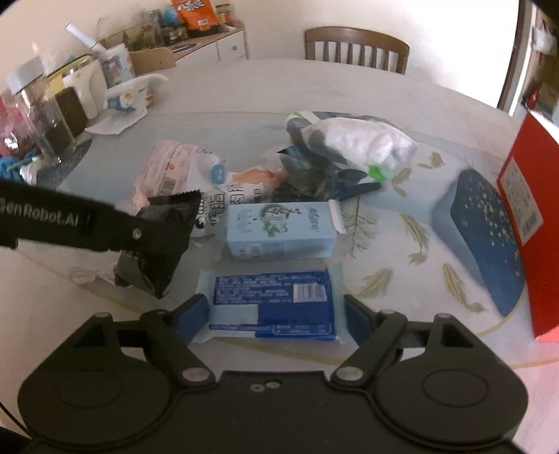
Between the blue wrapped packet seen at column 273, row 304 and the light-blue carton seen at column 280, row 231, the one closer to the camera is the blue wrapped packet.
Based on the photo, the length of the light-blue carton seen at column 280, row 231 is estimated at 7.6 cm.
A string stretched from the blue wrapped packet seen at column 273, row 304 to the light-blue carton seen at column 280, row 231 would measure 5.3 cm.
To grasp the light-blue carton seen at column 280, row 231, the gripper must open about 3.9 cm.
